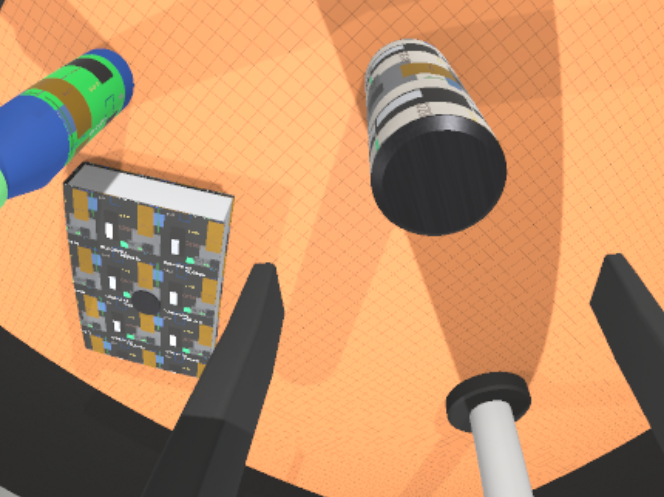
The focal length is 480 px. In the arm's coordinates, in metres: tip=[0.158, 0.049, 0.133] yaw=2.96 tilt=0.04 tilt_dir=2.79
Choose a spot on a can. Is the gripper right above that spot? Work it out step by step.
Can: at (428, 142)
Going straight down, the gripper lands at: (414, 156)
Error right in the picture: about 0.005 m
Error up in the picture: about 0.005 m
Picture right, in the arm's axes = (cos(yaw), sin(yaw)) = (cos(2.96), sin(2.96)) = (-0.984, 0.181)
Picture up, in the arm's axes = (-sin(yaw), cos(yaw)) = (-0.181, -0.984)
Move = error right * picture right + error up * picture up = 0.005 * (-0.984, 0.181) + 0.005 * (-0.181, -0.984) = (-0.006, -0.004) m
New position = tip + move = (0.158, 0.049) + (-0.006, -0.004) = (0.152, 0.045) m
Distance to move = sqrt((-0.006)^2 + (-0.004)^2) = 0.007 m
Lined up (within 0.02 m)? 0.007 < 0.02, so yes
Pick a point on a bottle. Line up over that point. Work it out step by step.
Bottle: at (39, 133)
Going straight down, the gripper lands at: (414, 156)
Error right in the picture: about -0.170 m
Error up in the picture: about 0.012 m
Picture right, in the arm's axes = (cos(yaw), sin(yaw)) = (cos(2.96), sin(2.96)) = (-0.984, 0.181)
Picture up, in the arm's axes = (-sin(yaw), cos(yaw)) = (-0.181, -0.984)
Move = error right * picture right + error up * picture up = -0.170 * (-0.984, 0.181) + 0.012 * (-0.181, -0.984) = (0.165, -0.043) m
New position = tip + move = (0.158, 0.049) + (0.165, -0.043) = (0.323, 0.006) m
Distance to move = sqrt(0.165^2 + (-0.043)^2) = 0.171 m
Lined up to begin with (within 0.02 m)? 0.171 >= 0.02, so no
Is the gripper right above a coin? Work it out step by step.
Coin: at (145, 303)
Going straight down, the gripper lands at: (414, 156)
Error right in the picture: about -0.191 m
Error up in the picture: about -0.161 m
Picture right, in the arm's axes = (cos(yaw), sin(yaw)) = (cos(2.96), sin(2.96)) = (-0.984, 0.181)
Picture up, in the arm's axes = (-sin(yaw), cos(yaw)) = (-0.181, -0.984)
Move = error right * picture right + error up * picture up = -0.191 * (-0.984, 0.181) + (-0.161) * (-0.181, -0.984) = (0.217, 0.124) m
New position = tip + move = (0.158, 0.049) + (0.217, 0.124) = (0.375, 0.173) m
Distance to move = sqrt(0.217^2 + 0.124^2) = 0.250 m
Lined up (within 0.02 m)? 0.250 >= 0.02, so no
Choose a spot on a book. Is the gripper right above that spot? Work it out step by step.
Book: at (149, 255)
Going straight down, the gripper lands at: (414, 156)
Error right in the picture: about -0.174 m
Error up in the picture: about -0.116 m
Picture right, in the arm's axes = (cos(yaw), sin(yaw)) = (cos(2.96), sin(2.96)) = (-0.984, 0.181)
Picture up, in the arm's axes = (-sin(yaw), cos(yaw)) = (-0.181, -0.984)
Move = error right * picture right + error up * picture up = -0.174 * (-0.984, 0.181) + (-0.116) * (-0.181, -0.984) = (0.192, 0.083) m
New position = tip + move = (0.158, 0.049) + (0.192, 0.083) = (0.350, 0.132) m
Distance to move = sqrt(0.192^2 + 0.083^2) = 0.209 m
Lined up (within 0.02 m)? 0.209 >= 0.02, so no
